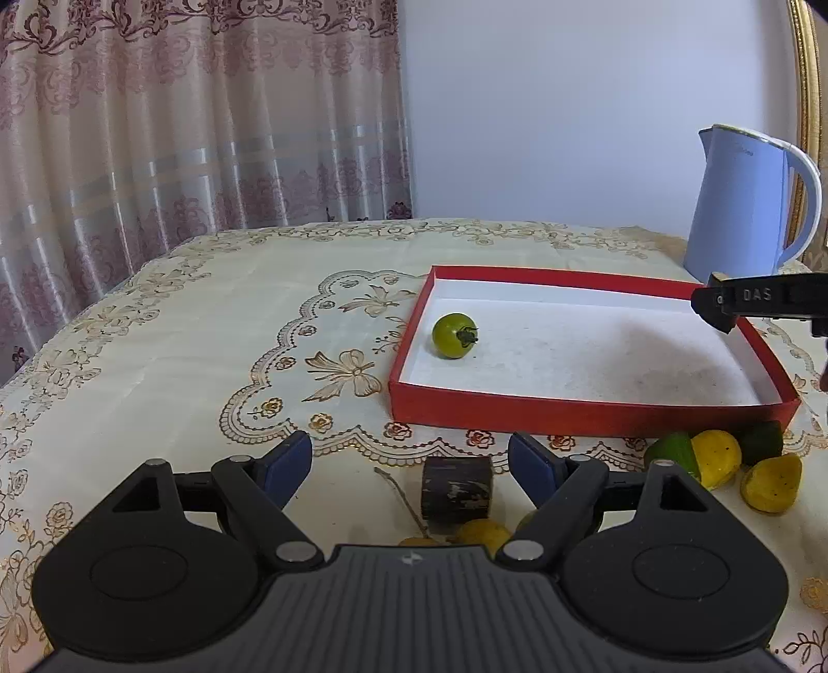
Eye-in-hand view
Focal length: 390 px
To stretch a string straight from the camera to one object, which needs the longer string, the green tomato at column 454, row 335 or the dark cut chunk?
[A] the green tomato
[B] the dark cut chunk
[A] the green tomato
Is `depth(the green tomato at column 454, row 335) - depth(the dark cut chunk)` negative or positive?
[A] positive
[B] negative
[A] positive
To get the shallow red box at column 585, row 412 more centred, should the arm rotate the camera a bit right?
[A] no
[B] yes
[B] yes
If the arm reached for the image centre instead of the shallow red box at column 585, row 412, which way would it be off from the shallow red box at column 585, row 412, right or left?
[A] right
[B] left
[B] left
